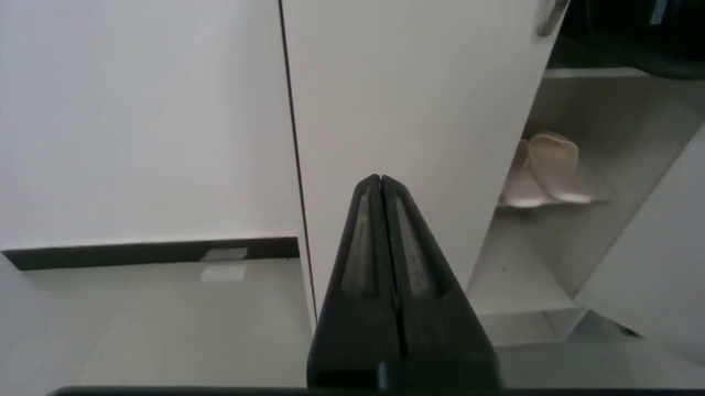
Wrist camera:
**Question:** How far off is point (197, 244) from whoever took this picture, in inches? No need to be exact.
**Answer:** 32 in

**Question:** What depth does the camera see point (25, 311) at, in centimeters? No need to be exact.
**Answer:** 73 cm

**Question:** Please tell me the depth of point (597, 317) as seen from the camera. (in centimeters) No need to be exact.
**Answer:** 74 cm

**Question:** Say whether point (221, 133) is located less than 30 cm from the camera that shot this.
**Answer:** no

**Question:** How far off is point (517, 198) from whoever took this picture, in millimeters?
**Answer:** 494 mm

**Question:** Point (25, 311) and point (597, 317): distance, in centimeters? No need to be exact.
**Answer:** 119 cm

